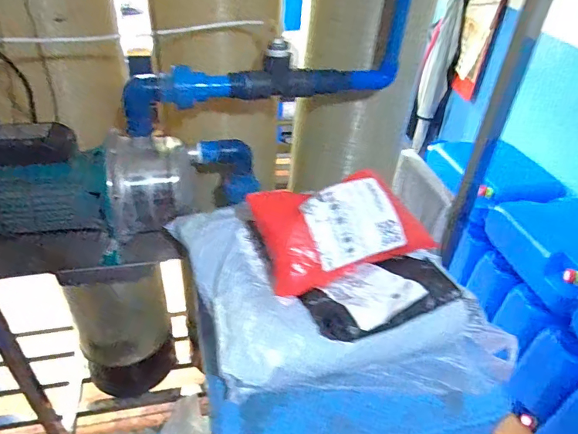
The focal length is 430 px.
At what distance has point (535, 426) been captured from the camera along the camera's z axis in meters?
1.522

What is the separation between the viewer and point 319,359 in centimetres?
47.4

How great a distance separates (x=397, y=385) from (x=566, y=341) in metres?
1.110

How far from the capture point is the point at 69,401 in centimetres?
129.6

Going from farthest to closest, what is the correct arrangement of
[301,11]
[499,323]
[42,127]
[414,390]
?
[499,323], [301,11], [42,127], [414,390]

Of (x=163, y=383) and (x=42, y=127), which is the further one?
(x=163, y=383)

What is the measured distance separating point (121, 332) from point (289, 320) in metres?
0.847

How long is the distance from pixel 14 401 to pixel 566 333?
1778 millimetres

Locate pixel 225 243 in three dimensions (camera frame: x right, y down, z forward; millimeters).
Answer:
(-87, 36, 588)

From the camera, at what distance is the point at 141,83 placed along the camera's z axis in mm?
633

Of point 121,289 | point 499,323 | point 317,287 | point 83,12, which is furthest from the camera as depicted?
point 499,323

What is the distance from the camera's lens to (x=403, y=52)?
875mm

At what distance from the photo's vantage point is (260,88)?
0.691 m

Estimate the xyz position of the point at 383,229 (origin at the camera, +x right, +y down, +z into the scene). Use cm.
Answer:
(11.5, 1.6, 53.2)

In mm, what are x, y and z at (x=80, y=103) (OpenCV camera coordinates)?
(-387, -211, 792)

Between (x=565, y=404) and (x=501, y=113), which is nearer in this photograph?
(x=501, y=113)

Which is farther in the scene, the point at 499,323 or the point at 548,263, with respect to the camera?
the point at 499,323

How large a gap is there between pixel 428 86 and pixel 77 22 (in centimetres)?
238.5

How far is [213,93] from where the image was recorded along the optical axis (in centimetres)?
66.6

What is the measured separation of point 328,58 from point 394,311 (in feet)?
1.876

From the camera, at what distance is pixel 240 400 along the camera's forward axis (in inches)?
20.77

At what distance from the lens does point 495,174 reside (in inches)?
67.51

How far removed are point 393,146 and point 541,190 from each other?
994 mm
